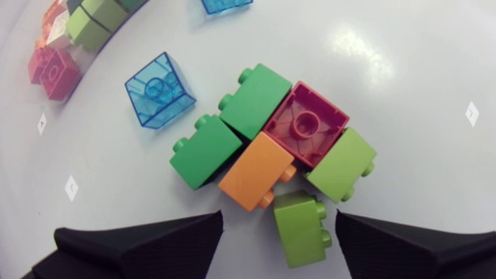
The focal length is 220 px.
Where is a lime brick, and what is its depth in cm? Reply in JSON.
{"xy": [341, 165], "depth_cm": 9.8}
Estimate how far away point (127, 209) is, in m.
0.125
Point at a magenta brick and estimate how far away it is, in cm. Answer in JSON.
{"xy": [307, 121], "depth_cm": 11.0}
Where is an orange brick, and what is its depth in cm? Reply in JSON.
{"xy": [259, 170], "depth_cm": 9.6}
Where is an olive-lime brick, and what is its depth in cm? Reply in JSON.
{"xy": [299, 227], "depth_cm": 9.8}
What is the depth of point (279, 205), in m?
0.104
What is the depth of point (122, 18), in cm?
11.2
